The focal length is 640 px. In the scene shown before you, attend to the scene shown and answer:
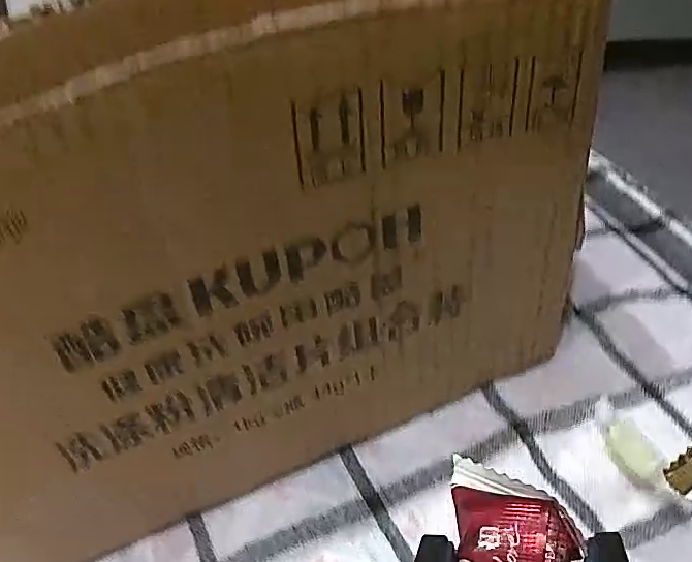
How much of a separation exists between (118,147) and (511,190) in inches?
4.34

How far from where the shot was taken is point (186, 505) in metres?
0.205

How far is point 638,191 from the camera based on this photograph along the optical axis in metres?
0.335

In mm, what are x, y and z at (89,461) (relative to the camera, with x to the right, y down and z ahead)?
(-79, 49, 174)

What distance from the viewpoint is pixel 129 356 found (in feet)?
0.527

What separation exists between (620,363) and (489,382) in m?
0.057

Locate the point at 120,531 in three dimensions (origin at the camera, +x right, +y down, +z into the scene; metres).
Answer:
(-0.082, 0.080, 0.197)

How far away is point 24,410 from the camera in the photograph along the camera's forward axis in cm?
15.4

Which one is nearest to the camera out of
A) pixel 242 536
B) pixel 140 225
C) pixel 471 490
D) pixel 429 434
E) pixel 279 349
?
pixel 471 490

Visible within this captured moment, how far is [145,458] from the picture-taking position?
183 millimetres

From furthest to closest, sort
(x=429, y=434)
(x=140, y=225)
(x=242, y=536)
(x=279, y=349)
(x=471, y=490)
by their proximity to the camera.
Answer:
(x=429, y=434) → (x=242, y=536) → (x=279, y=349) → (x=140, y=225) → (x=471, y=490)

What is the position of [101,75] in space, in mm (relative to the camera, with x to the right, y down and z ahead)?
(-52, -43, 121)

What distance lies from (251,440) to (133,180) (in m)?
0.099

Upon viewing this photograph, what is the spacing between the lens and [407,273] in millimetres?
184

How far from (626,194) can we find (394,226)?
221 mm

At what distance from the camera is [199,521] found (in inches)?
8.33

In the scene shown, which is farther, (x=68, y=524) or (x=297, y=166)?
(x=68, y=524)

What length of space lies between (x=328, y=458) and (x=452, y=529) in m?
0.054

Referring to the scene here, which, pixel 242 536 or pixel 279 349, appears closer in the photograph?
pixel 279 349

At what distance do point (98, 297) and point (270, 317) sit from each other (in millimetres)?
48

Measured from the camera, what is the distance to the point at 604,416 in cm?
22.3

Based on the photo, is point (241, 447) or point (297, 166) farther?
point (241, 447)

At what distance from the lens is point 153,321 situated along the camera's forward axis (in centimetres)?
15.7
